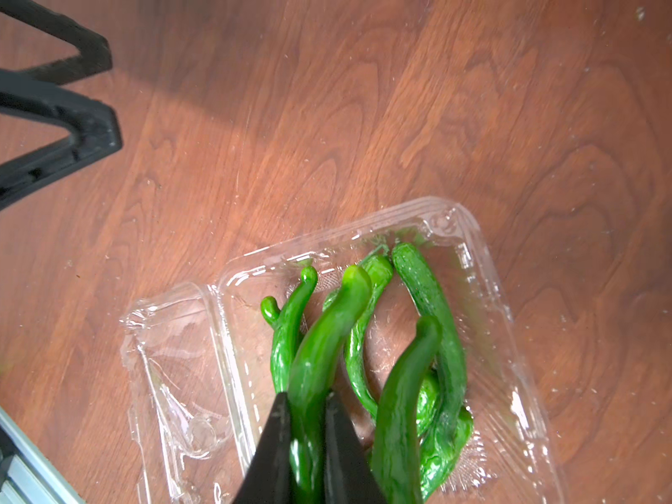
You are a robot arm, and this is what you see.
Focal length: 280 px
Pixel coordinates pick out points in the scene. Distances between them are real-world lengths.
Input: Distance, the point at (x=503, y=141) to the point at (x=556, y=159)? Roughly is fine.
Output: 1in
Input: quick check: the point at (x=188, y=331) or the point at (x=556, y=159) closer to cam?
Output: the point at (x=556, y=159)
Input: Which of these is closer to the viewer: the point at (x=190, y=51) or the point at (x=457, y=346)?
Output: the point at (x=457, y=346)
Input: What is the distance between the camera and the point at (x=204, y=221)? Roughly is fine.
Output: 8in
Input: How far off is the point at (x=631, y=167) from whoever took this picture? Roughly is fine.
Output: 6in
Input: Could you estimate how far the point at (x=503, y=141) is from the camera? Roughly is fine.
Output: 7in
